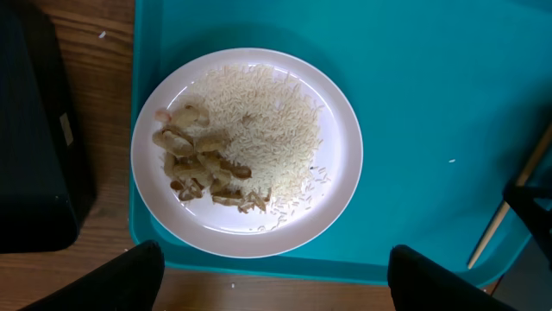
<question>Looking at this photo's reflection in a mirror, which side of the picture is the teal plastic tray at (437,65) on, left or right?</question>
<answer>Left.</answer>
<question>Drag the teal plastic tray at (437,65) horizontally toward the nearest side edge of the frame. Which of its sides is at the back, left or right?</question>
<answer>Left.</answer>
